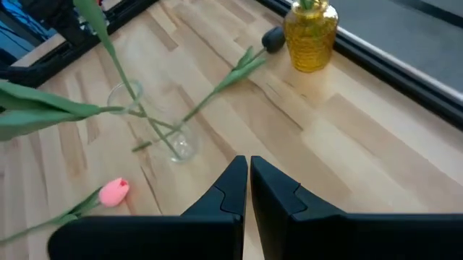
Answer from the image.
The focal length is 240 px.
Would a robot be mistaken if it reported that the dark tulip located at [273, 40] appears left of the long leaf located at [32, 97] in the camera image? yes
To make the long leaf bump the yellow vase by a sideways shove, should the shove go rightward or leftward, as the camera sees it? rightward
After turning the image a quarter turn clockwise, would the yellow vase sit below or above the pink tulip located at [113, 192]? below
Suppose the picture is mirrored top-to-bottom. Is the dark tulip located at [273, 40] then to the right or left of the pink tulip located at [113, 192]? right
